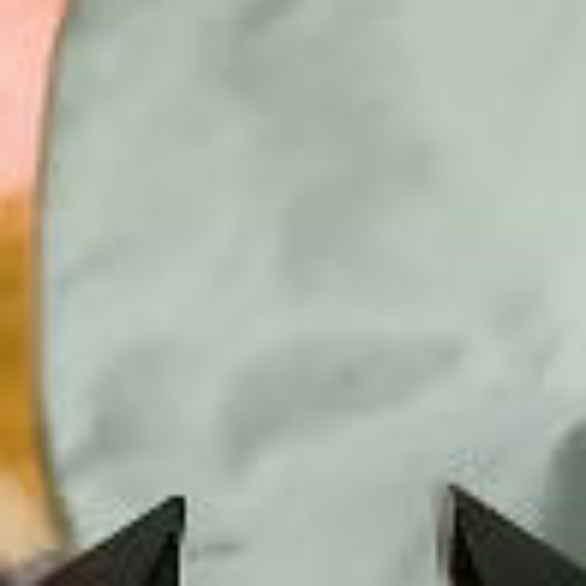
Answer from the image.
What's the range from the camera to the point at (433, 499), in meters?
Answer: 0.43 m.
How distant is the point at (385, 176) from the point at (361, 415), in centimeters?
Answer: 8 cm.
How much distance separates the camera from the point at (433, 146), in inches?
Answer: 12 in.
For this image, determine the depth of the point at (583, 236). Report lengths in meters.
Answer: 0.38 m.
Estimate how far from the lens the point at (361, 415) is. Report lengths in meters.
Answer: 0.37 m.
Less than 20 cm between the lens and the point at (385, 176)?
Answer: Nope.
